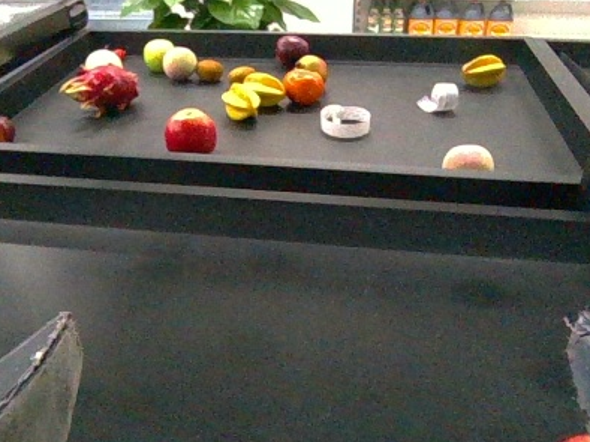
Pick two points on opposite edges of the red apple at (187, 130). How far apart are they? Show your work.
Actual size ≈ 9.2 cm
Endpoints: (165, 130), (216, 130)
Apparent size = 216 − 165 = 51 px
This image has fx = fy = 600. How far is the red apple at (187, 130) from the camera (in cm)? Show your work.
Depth = focal length × actual size ÷ apparent size = 600 × 9.2 ÷ 51 = 108.2 cm
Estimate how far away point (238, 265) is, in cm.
80.8
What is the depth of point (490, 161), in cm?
97.8
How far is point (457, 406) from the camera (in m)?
0.604
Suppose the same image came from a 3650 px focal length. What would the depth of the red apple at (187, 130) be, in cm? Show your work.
Depth = focal length × actual size ÷ apparent size = 3650 × 9.2 ÷ 51 = 658.4 cm
